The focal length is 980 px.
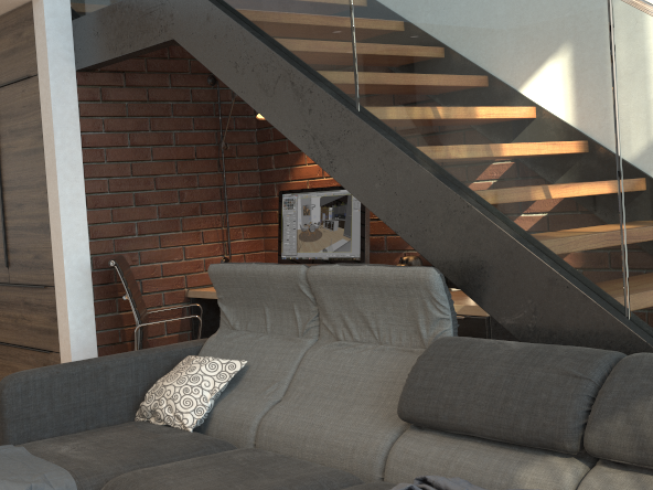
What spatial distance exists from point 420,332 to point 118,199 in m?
2.57

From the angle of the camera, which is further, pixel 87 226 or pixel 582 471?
pixel 87 226

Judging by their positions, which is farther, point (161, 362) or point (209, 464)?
point (161, 362)

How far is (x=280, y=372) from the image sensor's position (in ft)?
12.0

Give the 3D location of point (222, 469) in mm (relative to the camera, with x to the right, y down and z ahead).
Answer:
(-326, 701, 3044)

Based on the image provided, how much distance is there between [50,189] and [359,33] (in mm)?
2276

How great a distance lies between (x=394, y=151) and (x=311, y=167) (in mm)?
2183

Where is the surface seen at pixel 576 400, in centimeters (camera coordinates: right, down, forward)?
(65, 40, 262)

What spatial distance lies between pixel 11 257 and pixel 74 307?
0.72 meters

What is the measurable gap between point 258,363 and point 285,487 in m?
0.99

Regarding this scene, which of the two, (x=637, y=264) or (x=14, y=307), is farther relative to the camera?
(x=14, y=307)

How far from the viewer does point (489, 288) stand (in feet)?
10.6

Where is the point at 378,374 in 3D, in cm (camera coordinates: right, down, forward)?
(17, 44, 332)

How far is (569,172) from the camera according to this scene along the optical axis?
301 centimetres

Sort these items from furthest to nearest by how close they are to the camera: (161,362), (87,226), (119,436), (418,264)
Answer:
1. (87,226)
2. (418,264)
3. (161,362)
4. (119,436)

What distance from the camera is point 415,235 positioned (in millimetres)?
3439

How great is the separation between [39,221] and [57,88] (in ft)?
2.45

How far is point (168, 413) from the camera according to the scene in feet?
12.1

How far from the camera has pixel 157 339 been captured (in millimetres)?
5500

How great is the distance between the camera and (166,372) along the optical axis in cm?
401

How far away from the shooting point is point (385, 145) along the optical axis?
3.51 meters

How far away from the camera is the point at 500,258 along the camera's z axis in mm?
3177

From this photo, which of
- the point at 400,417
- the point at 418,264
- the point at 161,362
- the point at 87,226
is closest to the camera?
the point at 400,417
